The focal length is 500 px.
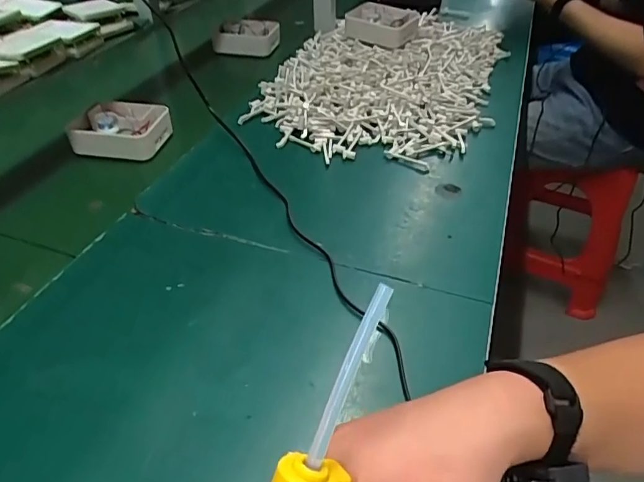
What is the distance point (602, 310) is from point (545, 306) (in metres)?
0.189

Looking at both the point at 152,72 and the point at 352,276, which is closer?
the point at 352,276

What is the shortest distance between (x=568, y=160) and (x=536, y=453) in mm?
1039

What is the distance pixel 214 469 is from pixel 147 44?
1131mm

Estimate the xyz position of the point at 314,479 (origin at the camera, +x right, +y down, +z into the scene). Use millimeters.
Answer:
(-3, 107, 223)

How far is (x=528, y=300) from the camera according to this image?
143.0 centimetres

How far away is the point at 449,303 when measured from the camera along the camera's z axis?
1.662 ft

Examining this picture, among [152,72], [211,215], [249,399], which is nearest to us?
[249,399]

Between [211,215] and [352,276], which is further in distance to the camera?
[211,215]

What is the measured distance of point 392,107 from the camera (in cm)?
77.9

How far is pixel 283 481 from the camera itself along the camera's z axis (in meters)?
0.221

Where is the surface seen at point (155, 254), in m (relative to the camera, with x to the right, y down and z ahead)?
(-0.184, 0.015, 0.547)

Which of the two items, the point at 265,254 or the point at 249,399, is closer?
the point at 249,399

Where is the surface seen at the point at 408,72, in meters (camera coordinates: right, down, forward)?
(0.156, -0.304, 0.892)

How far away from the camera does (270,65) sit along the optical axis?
1.028m

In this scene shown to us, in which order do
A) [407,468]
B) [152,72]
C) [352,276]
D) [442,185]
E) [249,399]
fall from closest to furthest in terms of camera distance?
[407,468]
[249,399]
[352,276]
[442,185]
[152,72]

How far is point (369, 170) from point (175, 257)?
281 millimetres

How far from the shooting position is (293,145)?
2.399 ft

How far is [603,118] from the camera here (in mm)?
1082

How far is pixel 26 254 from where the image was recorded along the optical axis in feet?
1.884

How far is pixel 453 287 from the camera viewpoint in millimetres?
515

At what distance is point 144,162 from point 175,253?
0.793 ft

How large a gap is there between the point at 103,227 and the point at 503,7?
1071mm
